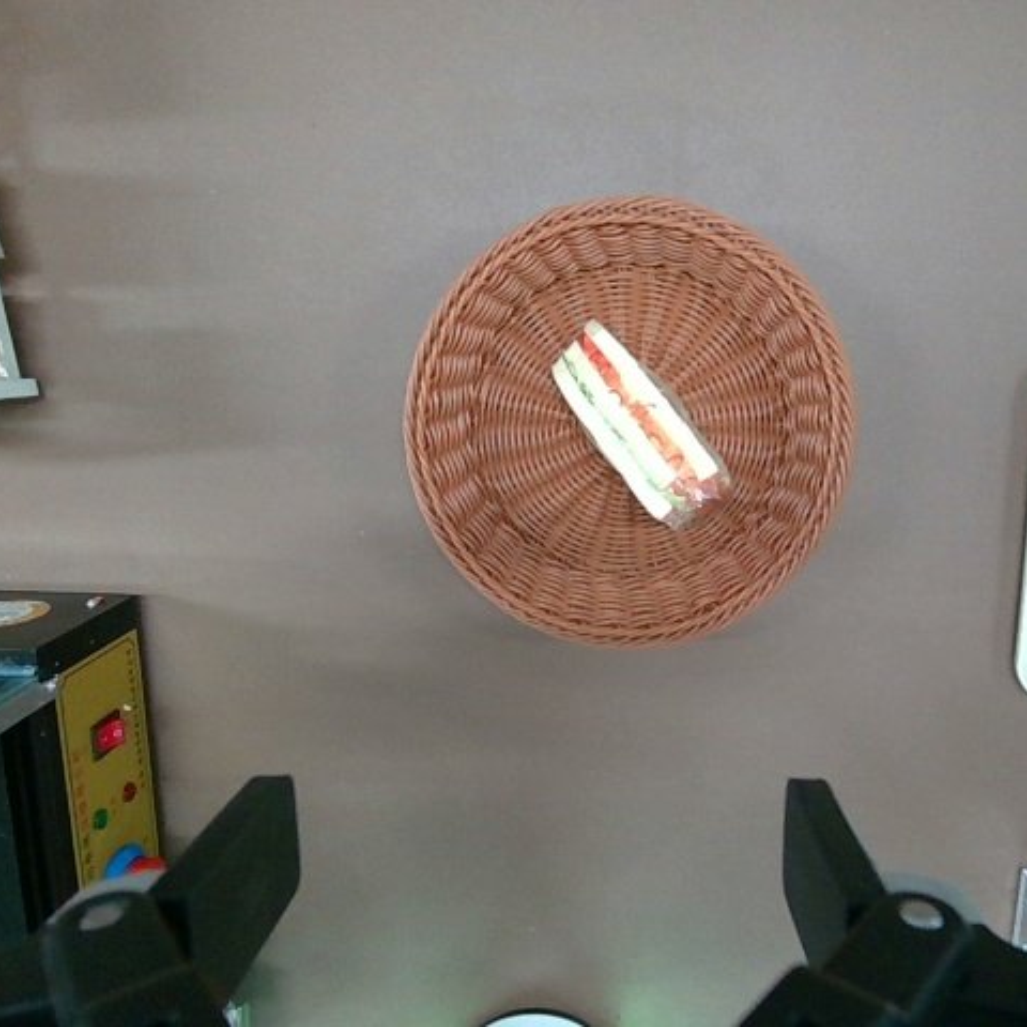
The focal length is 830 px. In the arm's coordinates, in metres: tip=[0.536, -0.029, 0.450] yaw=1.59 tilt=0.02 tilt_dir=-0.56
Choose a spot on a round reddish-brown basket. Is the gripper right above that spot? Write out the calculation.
Round reddish-brown basket: pixel (497, 491)
Where the gripper would land: (594, 487)
Error right in the picture ~ -0.070 m
Error up in the picture ~ -0.001 m
Picture right, in the arm's axes = (cos(yaw), sin(yaw)) = (cos(1.59), sin(1.59)) = (-0.019, 1.000)
Picture up, in the arm's axes = (-sin(yaw), cos(yaw)) = (-1.000, -0.019)
Move = error right * picture right + error up * picture up = -0.070 * (-0.019, 1.000) + (-0.001) * (-1.000, -0.019) = (0.002, -0.070) m
Goal = tip + move = (0.536, -0.029) + (0.002, -0.070) = (0.538, -0.099) m
Distance to move = sqrt(0.002**2 + (-0.070)**2) = 0.070 m
Lined up (within 0.02 m)? 0.070 >= 0.02, so no
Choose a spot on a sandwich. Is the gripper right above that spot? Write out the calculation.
Sandwich: pixel (638, 426)
Where the gripper would land: (594, 487)
Error right in the picture ~ 0.028 m
Error up in the picture ~ 0.048 m
Picture right, in the arm's axes = (cos(yaw), sin(yaw)) = (cos(1.59), sin(1.59)) = (-0.019, 1.000)
Picture up, in the arm's axes = (-sin(yaw), cos(yaw)) = (-1.000, -0.019)
Move = error right * picture right + error up * picture up = 0.028 * (-0.019, 1.000) + 0.048 * (-1.000, -0.019) = (-0.049, 0.027) m
Goal = tip + move = (0.536, -0.029) + (-0.049, 0.027) = (0.487, -0.002) m
Distance to move = sqrt((-0.049)**2 + 0.027**2) = 0.056 m
Lined up (within 0.02 m)? 0.056 >= 0.02, so no
